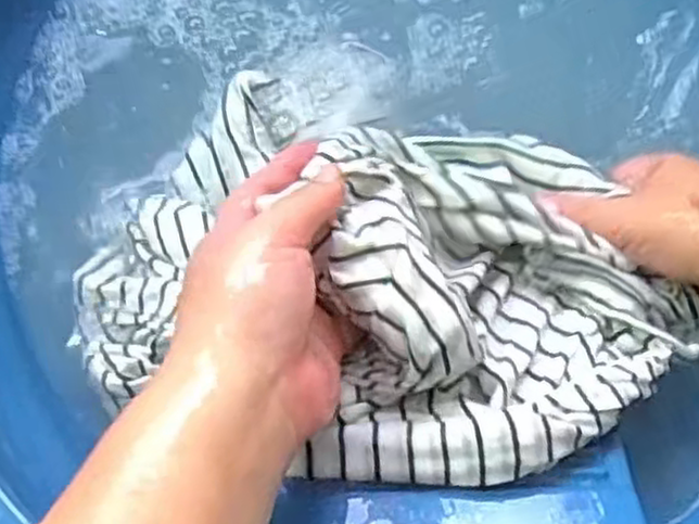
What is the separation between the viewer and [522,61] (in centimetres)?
44.2

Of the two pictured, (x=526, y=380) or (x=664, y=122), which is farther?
(x=664, y=122)

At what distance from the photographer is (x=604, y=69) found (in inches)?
17.43

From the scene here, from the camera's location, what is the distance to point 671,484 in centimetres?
38.5

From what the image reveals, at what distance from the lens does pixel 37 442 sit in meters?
0.35

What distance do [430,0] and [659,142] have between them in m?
0.14

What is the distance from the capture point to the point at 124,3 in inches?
17.27

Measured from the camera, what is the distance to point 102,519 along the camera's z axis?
0.787ft

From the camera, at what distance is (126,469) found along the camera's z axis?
24.9cm

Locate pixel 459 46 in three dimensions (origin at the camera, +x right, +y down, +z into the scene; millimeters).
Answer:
(59, -115, 437)

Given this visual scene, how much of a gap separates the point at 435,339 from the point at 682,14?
0.828ft

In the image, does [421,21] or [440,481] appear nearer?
[440,481]

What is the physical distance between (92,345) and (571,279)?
229 mm

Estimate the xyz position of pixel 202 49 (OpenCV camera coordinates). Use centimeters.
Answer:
(-7.6, -11.0, 43.0)

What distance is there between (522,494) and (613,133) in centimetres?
20.4

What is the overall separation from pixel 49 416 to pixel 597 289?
10.06 inches

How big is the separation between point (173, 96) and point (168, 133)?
2.0cm

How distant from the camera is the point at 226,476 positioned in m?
0.26

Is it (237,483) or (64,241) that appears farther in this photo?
(64,241)

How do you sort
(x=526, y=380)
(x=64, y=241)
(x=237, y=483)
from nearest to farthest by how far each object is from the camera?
1. (x=237, y=483)
2. (x=526, y=380)
3. (x=64, y=241)

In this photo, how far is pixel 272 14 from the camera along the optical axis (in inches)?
17.22

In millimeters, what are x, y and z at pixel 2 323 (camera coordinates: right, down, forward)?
(-159, 28, 382)

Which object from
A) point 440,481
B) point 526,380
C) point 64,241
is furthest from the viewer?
point 64,241
